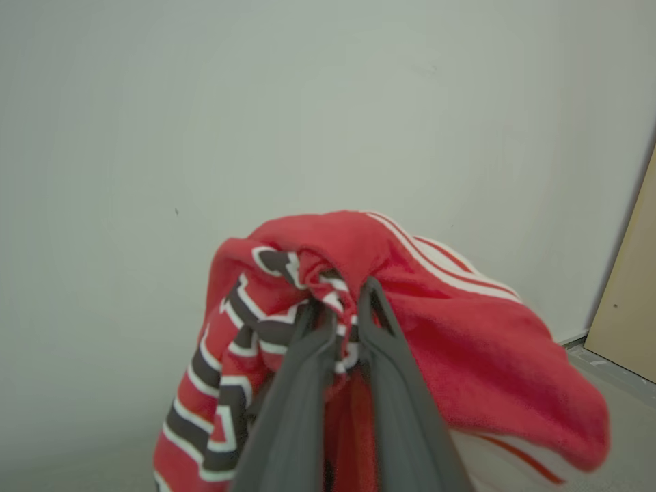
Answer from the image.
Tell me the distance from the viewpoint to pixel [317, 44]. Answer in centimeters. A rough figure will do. Pixel [317, 44] sits about 47 centimeters away.
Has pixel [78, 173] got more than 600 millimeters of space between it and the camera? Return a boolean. false
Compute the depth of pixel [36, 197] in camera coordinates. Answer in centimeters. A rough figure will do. About 39 centimeters.
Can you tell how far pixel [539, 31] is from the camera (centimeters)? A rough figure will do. The depth is 64 centimeters.
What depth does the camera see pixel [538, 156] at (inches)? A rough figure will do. Its depth is about 29 inches.
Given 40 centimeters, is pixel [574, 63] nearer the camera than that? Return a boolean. false
